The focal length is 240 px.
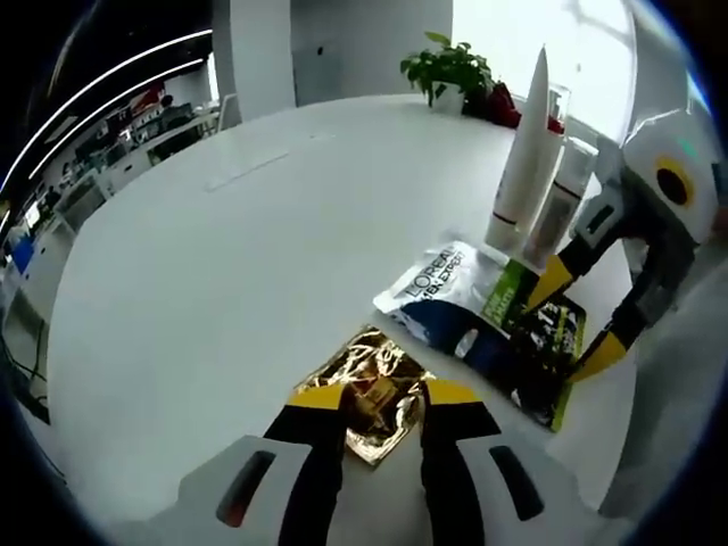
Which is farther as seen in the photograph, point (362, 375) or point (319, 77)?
point (319, 77)

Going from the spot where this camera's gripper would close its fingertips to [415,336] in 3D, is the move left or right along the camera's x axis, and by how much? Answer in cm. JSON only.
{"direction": "right", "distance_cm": 3.2}

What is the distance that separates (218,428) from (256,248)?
0.159m

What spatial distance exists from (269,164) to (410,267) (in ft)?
1.041

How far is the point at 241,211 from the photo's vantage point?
256 millimetres

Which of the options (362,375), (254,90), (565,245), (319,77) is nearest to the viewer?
(362,375)

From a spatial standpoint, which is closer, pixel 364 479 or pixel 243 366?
pixel 364 479

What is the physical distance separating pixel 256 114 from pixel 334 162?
8.414 ft

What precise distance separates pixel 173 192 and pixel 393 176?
40.6 centimetres

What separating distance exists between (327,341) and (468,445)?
111 millimetres

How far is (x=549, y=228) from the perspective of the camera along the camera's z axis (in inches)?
6.42

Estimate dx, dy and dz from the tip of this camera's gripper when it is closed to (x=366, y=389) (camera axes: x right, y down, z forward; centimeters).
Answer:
(0.1, 1.6, 0.2)

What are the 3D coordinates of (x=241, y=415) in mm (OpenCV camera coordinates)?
(-76, 85, 110)

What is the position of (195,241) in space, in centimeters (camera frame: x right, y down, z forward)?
(-19.7, -3.5, 22.0)

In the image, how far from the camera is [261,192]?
284 millimetres

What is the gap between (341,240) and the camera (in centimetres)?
21.3

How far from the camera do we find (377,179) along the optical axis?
299 mm

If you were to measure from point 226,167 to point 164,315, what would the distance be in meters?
0.336

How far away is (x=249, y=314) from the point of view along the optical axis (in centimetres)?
16.0

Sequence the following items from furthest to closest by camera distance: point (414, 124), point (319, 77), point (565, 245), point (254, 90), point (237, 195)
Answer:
point (319, 77) > point (254, 90) > point (414, 124) > point (237, 195) > point (565, 245)

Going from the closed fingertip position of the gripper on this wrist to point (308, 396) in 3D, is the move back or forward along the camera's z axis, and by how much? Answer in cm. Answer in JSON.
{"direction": "back", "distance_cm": 4.0}

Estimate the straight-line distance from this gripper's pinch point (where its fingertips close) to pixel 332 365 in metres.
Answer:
0.023

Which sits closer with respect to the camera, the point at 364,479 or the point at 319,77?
the point at 364,479

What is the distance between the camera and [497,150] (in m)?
0.436

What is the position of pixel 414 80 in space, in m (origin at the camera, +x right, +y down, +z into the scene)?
(0.183, -0.777, 0.731)

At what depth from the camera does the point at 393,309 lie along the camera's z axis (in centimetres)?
15.8

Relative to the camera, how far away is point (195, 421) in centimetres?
10.1
